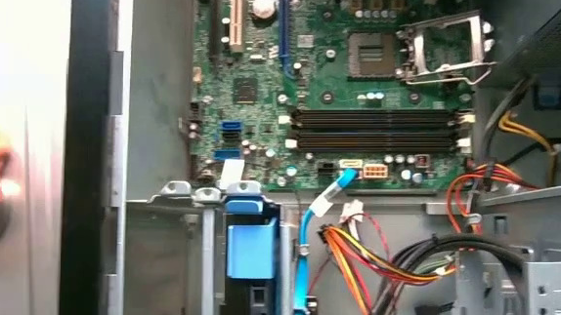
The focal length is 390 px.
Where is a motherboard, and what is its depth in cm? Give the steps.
Pixel: (307, 50)
Edge pixels: (192, 76), (467, 79)
Apparent span = sqrt((467 - 192)^2 + (79 - 76)^2) = 275 px
Physical span: about 23.2 cm
Depth = focal length * physical span / apparent span = 390 * 23.2 / 275 = 32.9 cm
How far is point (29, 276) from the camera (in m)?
0.352
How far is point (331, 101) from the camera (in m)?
0.332
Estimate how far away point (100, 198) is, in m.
0.176
